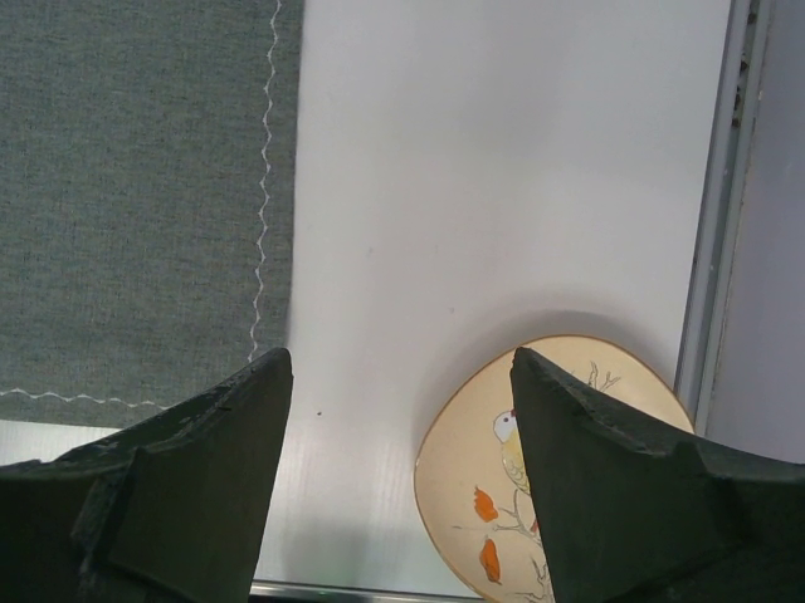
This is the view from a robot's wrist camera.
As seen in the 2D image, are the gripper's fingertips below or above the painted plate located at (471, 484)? The gripper's fingertips appear above the painted plate located at (471, 484) in the 2D image.
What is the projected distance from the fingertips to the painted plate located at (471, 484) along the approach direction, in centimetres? I'd say 3.8 centimetres.
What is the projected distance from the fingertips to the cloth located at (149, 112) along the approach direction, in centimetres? I'd say 23.2 centimetres.
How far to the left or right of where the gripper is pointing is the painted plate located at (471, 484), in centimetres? About 4.9 centimetres to the right.
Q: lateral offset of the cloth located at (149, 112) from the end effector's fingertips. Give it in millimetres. About 174 millimetres to the left, I think.
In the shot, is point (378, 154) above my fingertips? Yes.
